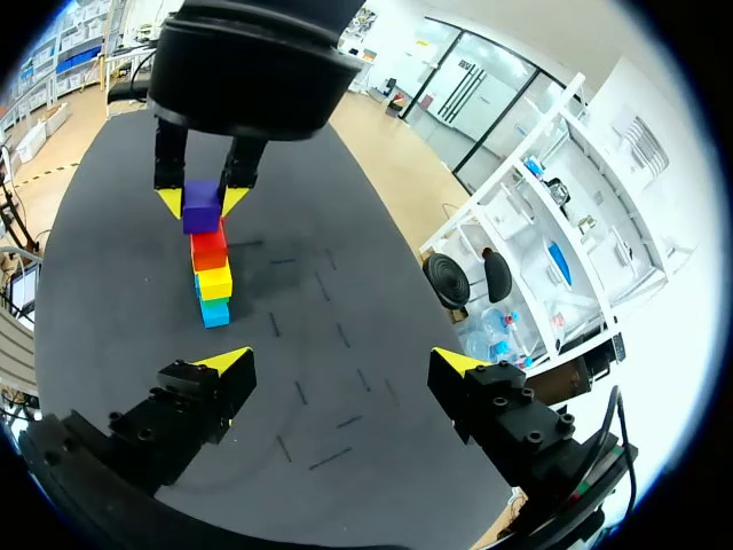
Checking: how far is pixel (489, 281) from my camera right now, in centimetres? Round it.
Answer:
104 centimetres
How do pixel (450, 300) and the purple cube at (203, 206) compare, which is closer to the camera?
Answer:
The purple cube at (203, 206)
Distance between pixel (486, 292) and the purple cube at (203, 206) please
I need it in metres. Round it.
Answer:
1.28 metres
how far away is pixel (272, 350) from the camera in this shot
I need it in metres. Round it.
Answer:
0.26 metres
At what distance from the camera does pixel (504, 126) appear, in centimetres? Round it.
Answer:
210 centimetres
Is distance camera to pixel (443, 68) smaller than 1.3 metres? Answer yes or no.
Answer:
No
